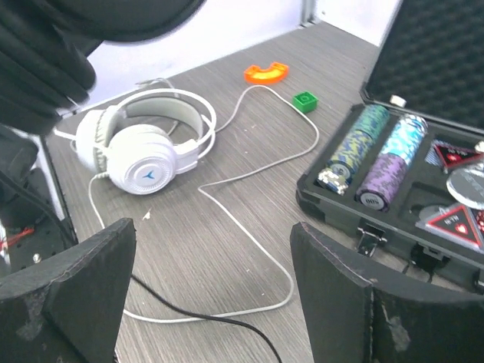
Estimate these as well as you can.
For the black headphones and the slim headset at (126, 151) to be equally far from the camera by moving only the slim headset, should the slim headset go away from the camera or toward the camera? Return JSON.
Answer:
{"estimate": "toward the camera"}
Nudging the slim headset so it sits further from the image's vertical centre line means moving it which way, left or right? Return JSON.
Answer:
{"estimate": "left"}
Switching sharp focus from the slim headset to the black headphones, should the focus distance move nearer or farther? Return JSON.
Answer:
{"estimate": "nearer"}
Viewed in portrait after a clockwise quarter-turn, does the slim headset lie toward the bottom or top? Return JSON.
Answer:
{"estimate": "top"}
